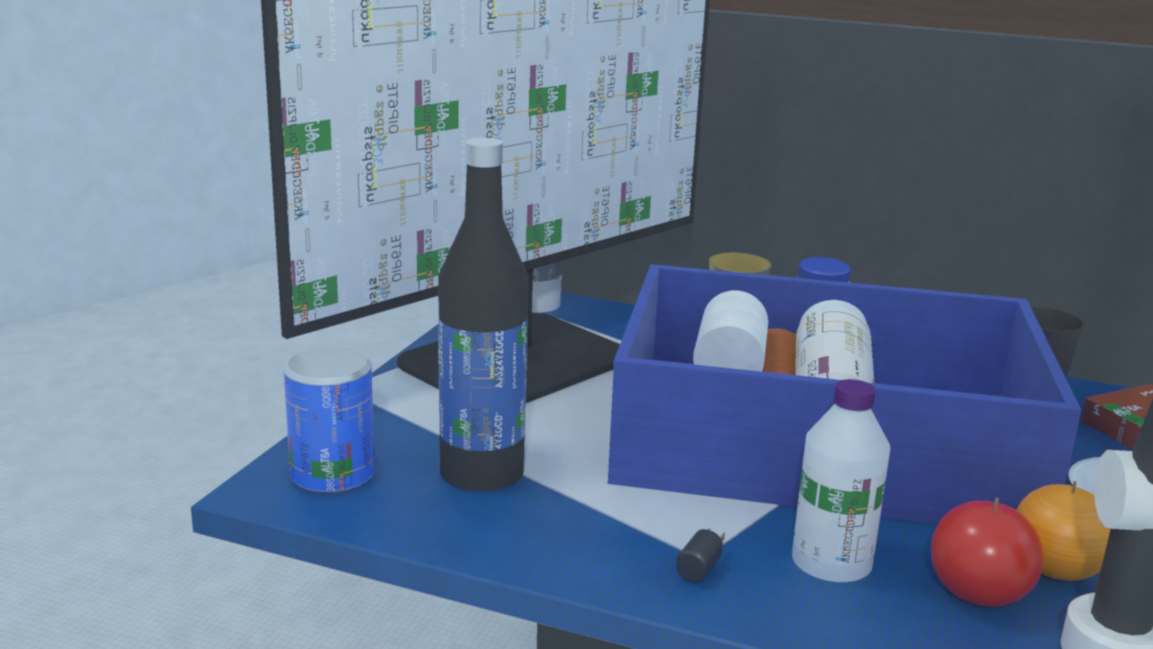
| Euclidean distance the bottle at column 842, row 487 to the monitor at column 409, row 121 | 510 mm |
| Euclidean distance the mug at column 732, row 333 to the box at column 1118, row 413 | 408 mm |
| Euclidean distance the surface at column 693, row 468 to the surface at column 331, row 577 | 1368 mm |
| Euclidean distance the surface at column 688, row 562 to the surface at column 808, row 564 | 100 mm |
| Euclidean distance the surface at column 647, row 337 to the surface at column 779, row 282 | 152 mm |
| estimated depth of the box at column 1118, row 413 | 1168 mm |
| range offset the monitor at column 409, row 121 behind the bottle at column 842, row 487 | 193 mm |
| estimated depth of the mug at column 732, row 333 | 1088 mm |
